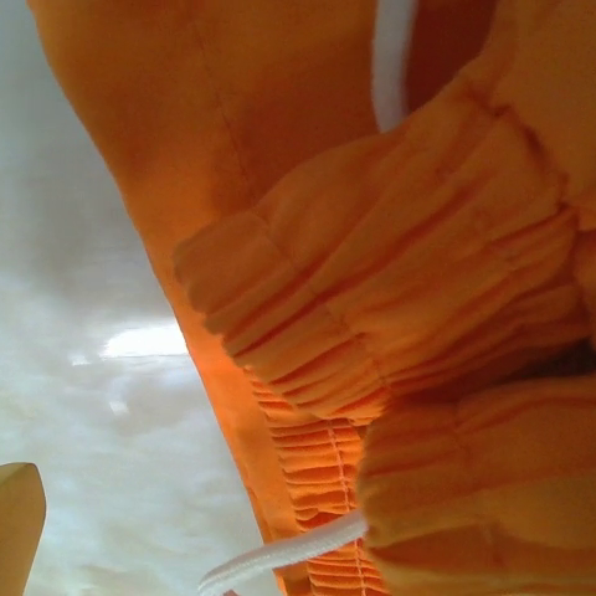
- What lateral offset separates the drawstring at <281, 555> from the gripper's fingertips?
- right 0.7 cm
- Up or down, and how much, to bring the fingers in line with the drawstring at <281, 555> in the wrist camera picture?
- down 1.8 cm
